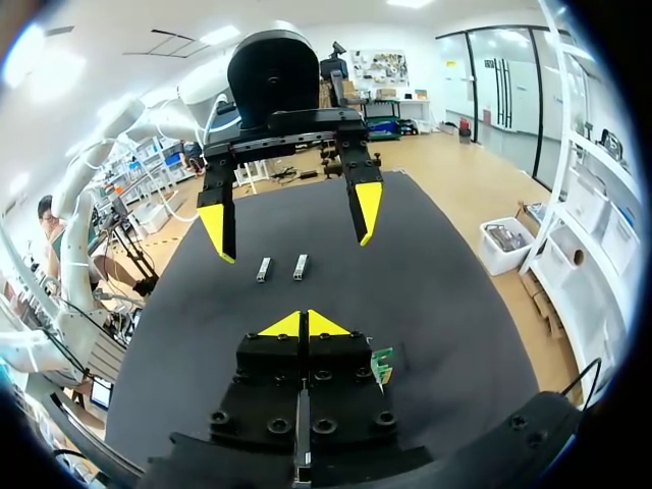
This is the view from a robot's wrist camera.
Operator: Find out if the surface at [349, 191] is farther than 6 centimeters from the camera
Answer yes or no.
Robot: Yes
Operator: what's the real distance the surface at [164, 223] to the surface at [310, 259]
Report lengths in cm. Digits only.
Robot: 303.2
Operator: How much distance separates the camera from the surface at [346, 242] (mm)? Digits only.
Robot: 403
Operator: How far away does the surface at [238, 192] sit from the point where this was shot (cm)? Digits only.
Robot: 251.7
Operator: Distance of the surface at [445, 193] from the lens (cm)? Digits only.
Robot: 169.7
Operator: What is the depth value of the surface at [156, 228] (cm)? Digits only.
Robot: 241.4
